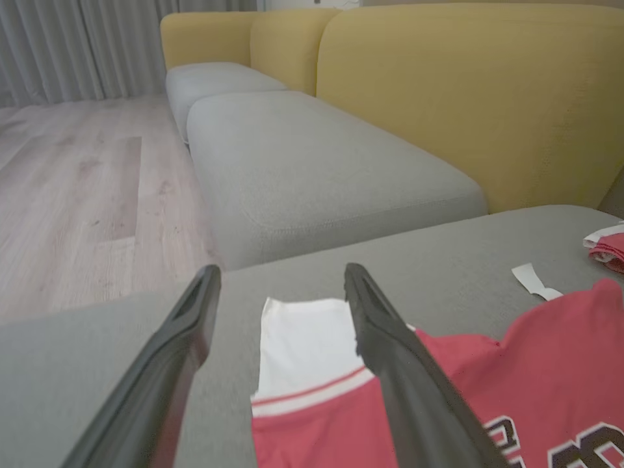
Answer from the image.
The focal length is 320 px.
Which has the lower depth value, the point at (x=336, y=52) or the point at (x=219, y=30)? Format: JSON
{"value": "point at (x=336, y=52)"}
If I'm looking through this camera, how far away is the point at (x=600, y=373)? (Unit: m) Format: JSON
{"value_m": 0.29}
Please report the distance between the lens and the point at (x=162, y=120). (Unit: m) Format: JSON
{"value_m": 2.26}
